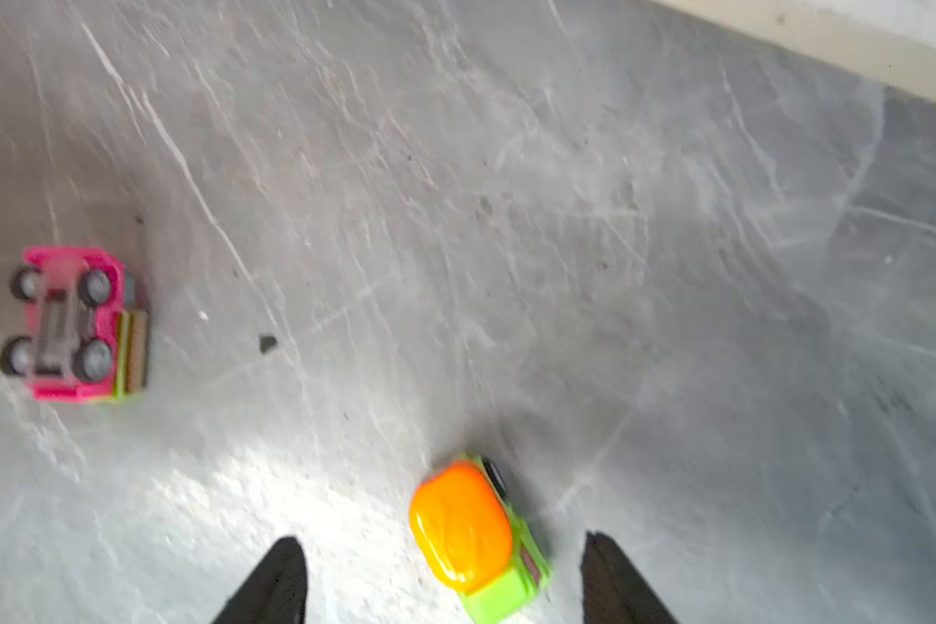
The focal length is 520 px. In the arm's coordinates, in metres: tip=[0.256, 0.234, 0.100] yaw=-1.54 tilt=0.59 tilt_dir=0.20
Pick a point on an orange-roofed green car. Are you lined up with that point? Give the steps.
Orange-roofed green car: pixel (476, 543)
Going straight down, the gripper lands at: (458, 474)
Error right in the image ≈ 0.004 m
Error up in the image ≈ -0.017 m
Image right, in the arm's axes = (cos(yaw), sin(yaw)) = (cos(-1.54), sin(-1.54)) = (0.031, -1.000)
Image up, in the arm's axes = (-sin(yaw), cos(yaw)) = (1.000, 0.031)
Move = error right × image right + error up × image up = 0.004 × (0.031, -1.000) + (-0.017) × (1.000, 0.031) = (-0.017, -0.005) m
Target = tip + move = (0.256, 0.234) + (-0.017, -0.005) = (0.239, 0.229) m
Distance to move = √((-0.017)² + (-0.005)²) = 0.018 m
Lined up (within 0.02 m)? 0.018 < 0.02, so yes
